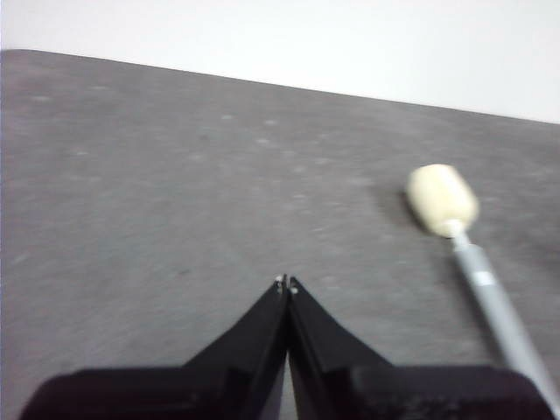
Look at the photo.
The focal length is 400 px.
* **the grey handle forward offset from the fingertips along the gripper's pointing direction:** 116 mm
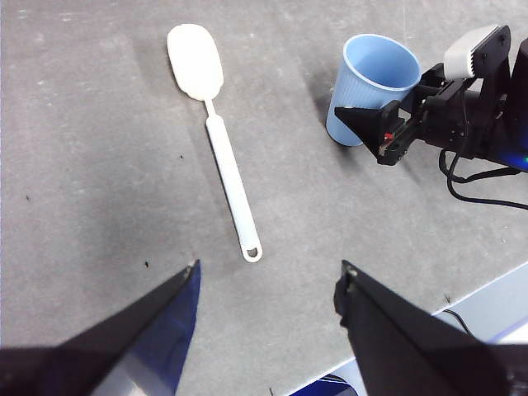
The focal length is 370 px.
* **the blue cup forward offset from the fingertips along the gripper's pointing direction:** 328 mm
